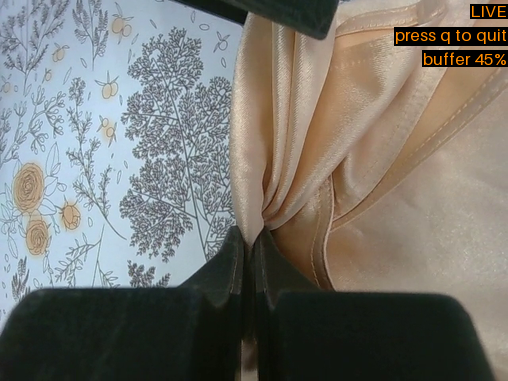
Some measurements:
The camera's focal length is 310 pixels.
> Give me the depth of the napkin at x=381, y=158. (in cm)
12.7 cm
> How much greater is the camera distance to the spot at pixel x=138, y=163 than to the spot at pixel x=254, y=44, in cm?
7.6 cm
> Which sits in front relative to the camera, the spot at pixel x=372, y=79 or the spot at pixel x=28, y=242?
the spot at pixel x=372, y=79
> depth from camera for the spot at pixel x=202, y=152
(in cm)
18.1 cm
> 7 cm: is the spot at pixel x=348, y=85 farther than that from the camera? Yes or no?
yes
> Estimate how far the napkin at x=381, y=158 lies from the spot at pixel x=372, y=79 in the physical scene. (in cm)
3.2 cm
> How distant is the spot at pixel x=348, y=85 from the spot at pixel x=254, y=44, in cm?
4.2 cm
